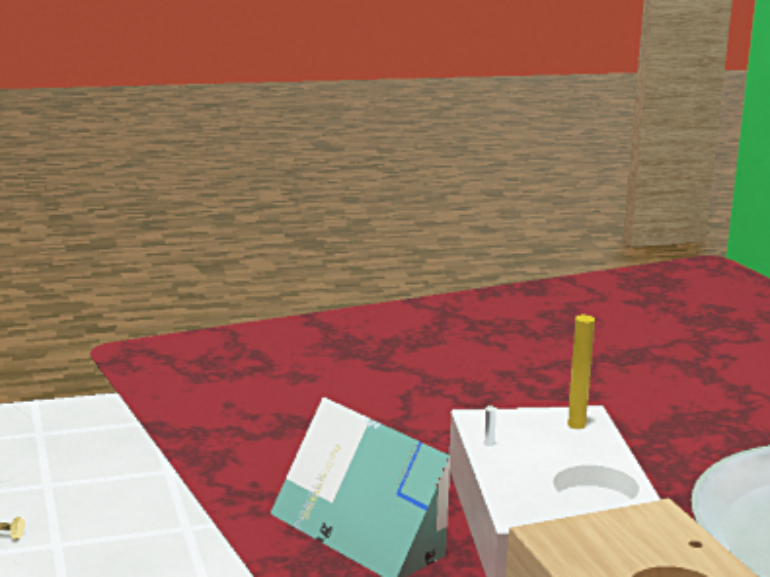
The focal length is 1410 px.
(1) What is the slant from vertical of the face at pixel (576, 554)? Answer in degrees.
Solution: 90
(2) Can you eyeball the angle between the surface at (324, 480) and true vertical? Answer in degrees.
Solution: 33
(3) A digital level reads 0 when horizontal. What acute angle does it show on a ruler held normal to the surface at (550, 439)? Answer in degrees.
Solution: 90
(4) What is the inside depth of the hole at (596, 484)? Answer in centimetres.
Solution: 1.1
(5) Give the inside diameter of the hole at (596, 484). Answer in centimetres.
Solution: 3.9
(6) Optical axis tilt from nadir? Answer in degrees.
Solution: 70
